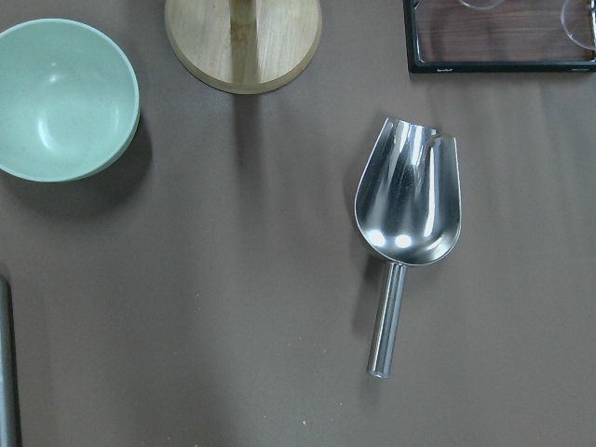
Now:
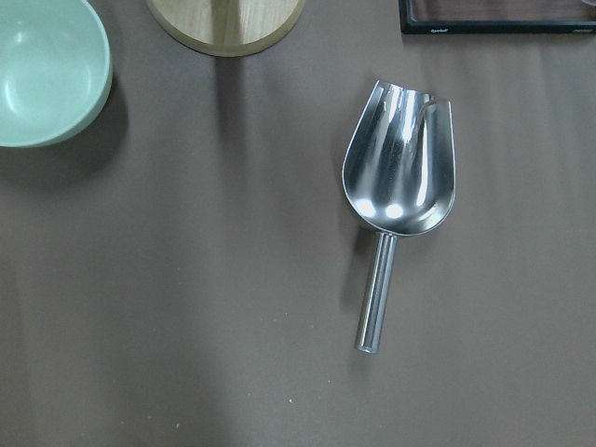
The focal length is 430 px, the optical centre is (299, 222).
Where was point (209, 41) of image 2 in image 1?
[229, 80]
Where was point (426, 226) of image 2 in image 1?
[433, 256]
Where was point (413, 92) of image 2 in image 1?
[420, 128]
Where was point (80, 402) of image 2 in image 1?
[103, 424]
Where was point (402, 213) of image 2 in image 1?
[411, 243]
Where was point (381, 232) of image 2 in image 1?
[391, 262]
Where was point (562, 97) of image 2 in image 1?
[562, 131]
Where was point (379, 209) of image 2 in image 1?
[389, 238]
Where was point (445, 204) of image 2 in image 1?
[452, 235]
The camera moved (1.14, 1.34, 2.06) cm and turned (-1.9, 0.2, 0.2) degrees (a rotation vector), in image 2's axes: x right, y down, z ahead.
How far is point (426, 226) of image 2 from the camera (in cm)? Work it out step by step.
Match in image 1: (433, 256)
Lens distortion: small
With the camera's turn undone = (433, 256) rotated by (1.9, -0.2, -0.2) degrees = (431, 241)
Parallax in y = 241 - 226 = 15 px
Pixels from centre = 241 - 222 = 19 px
Depth = (focal length * move down - pixels from centre * move ahead) / parallax = (430 * 1.34 - 19 * 2.06) / 15 = (576.2 - 39.14) / 15 = 537.06 / 15 = 35.8 cm
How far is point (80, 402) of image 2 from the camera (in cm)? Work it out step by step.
Match in image 1: (103, 424)
Lens distortion: small
With the camera's turn undone = (103, 424) rotated by (1.9, -0.2, -0.2) degrees = (105, 408)
Parallax in x = 105 - 80 = 25 px
Pixels from centre = 105 - 299 = -194 px
Depth = (focal length * move right - pixels from centre * move ahead) / parallax = (430 * 1.14 - (-194) * 2.06) / 25 = (490.2 - (-399.64)) / 25 = 889.84 / 25 = 35.6 cm
